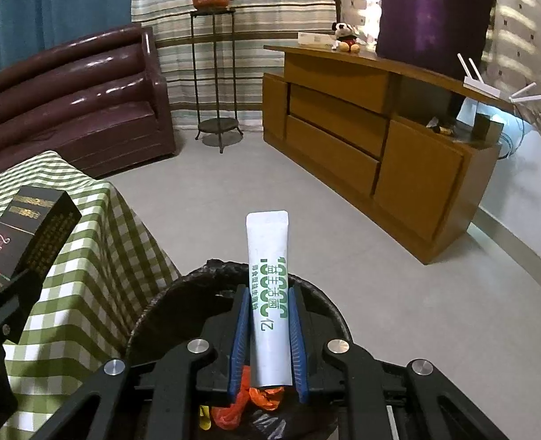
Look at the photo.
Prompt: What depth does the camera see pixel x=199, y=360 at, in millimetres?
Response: 69

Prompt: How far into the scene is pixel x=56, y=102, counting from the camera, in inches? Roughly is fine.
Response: 56

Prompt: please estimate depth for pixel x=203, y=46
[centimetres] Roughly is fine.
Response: 162

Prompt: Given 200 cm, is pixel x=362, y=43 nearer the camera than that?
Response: Yep.

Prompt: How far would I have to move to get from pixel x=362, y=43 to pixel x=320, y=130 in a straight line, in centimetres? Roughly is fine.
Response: 61

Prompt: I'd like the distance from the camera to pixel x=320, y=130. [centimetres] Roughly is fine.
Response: 128

